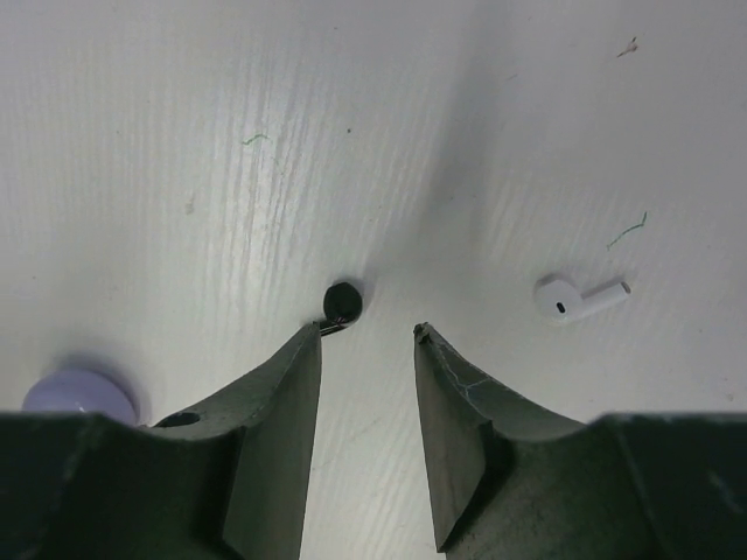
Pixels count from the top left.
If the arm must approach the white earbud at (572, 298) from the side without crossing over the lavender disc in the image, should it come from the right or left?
Right
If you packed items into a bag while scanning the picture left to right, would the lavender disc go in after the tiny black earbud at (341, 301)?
No
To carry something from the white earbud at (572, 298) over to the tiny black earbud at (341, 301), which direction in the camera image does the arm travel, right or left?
Left
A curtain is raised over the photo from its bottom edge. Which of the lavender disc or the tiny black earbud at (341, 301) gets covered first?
The lavender disc
